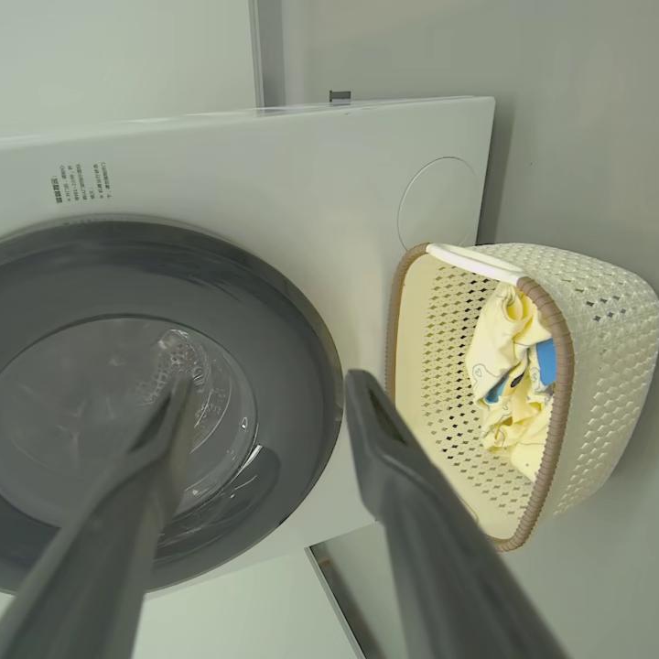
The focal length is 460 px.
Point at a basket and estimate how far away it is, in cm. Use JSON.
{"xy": [598, 303], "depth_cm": 35.5}
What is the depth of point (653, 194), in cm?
37.4
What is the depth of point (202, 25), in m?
0.891
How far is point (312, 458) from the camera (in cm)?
56.0
